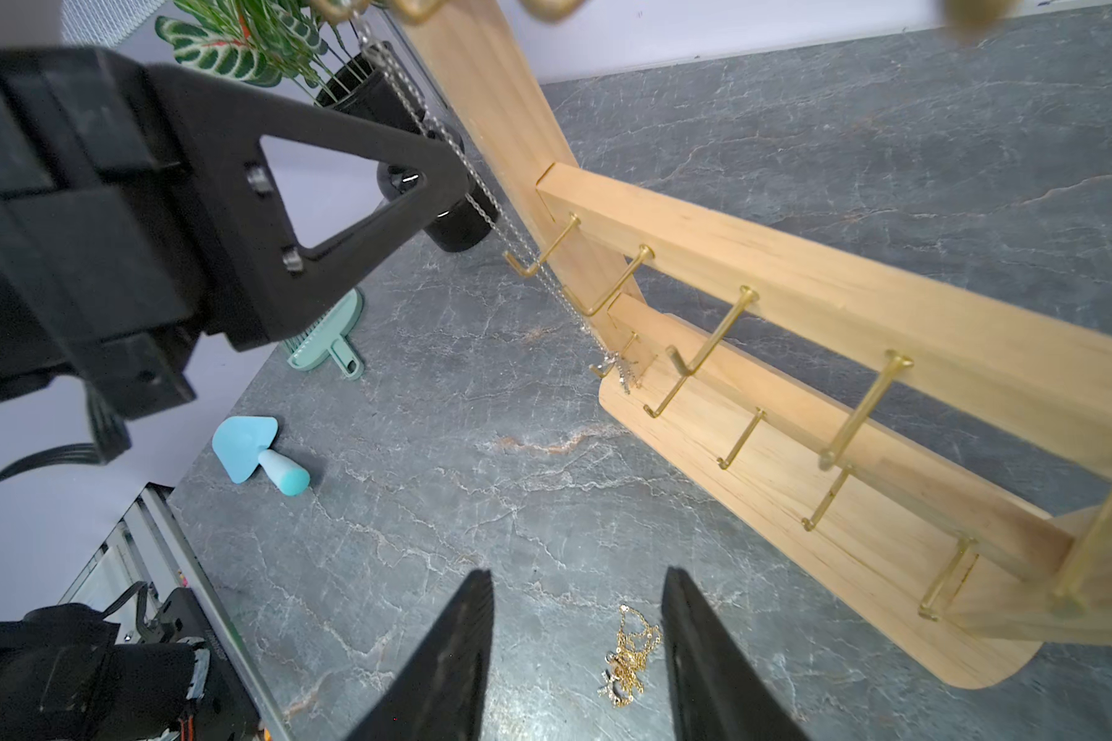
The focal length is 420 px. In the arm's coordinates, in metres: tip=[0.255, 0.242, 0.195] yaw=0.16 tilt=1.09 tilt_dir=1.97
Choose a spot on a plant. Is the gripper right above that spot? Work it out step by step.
Plant: pixel (254, 42)
Where the gripper would land: (706, 628)
Offset right in the picture: about -0.250 m
Offset up in the picture: about 0.365 m
Picture right, in the arm's axes = (cos(yaw), sin(yaw)) = (cos(0.16), sin(0.16)) = (0.987, 0.159)
Picture up, in the arm's axes = (-sin(yaw), cos(yaw)) = (-0.159, 0.987)
Move = offset right * picture right + offset up * picture up = -0.250 * (0.987, 0.159) + 0.365 * (-0.159, 0.987) = (-0.305, 0.321) m
Goal = tip + move = (0.255, 0.242) + (-0.305, 0.321) = (-0.050, 0.563) m
Length of the move = sqrt((-0.305)^2 + 0.321^2) = 0.443 m
Lined up (within 0.02 m)? 0.443 >= 0.02, so no
